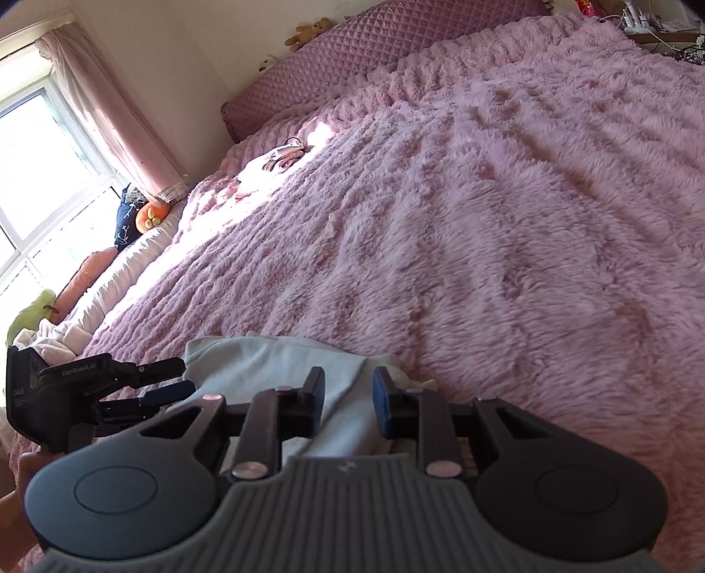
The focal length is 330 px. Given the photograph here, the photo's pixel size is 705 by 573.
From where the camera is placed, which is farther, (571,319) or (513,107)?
(513,107)

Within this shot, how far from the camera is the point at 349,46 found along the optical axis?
1.351 meters

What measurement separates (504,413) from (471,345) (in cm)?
9.0

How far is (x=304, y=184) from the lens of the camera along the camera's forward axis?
2.352ft

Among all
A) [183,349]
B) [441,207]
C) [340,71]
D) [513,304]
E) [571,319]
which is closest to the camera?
[571,319]

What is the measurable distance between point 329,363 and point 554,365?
131 mm

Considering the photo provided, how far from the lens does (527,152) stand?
0.277 metres

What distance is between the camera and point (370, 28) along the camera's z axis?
125.9cm

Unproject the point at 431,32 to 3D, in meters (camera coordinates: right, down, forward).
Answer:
(0.394, -1.251, 1.161)

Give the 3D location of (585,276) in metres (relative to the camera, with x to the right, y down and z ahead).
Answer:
(0.131, -0.011, 0.148)

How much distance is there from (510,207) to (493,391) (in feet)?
0.511

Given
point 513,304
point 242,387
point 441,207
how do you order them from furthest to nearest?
point 441,207
point 242,387
point 513,304

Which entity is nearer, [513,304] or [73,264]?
[513,304]

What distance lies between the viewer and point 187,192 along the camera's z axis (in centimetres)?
148.8

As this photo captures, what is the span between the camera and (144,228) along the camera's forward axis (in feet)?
4.621

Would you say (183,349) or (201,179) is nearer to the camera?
(183,349)

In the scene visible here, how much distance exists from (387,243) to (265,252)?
9.58 inches

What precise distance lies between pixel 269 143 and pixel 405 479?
5.406 ft

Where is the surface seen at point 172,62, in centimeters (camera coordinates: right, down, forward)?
(-112.1, -149.5, 149.4)

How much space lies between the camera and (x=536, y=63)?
25.05 inches

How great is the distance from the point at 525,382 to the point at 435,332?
6.5cm

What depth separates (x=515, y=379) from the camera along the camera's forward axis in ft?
0.447

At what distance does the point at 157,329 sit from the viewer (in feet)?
1.627
